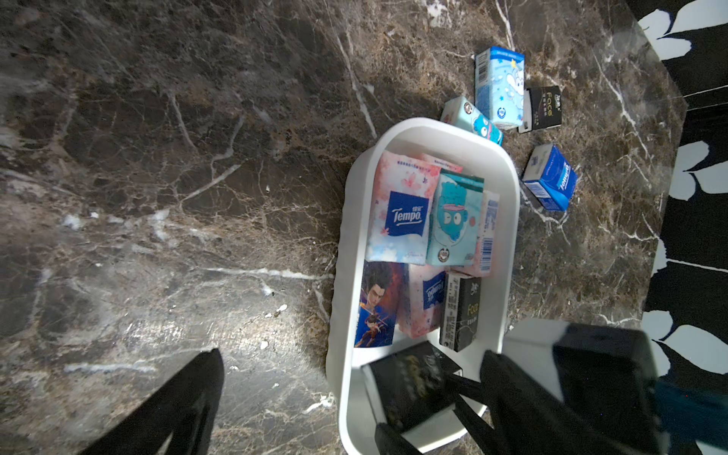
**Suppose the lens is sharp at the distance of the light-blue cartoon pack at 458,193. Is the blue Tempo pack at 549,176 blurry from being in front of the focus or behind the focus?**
Behind the focus

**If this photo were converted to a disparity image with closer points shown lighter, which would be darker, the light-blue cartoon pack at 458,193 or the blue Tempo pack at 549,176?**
The blue Tempo pack

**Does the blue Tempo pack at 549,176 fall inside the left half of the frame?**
No

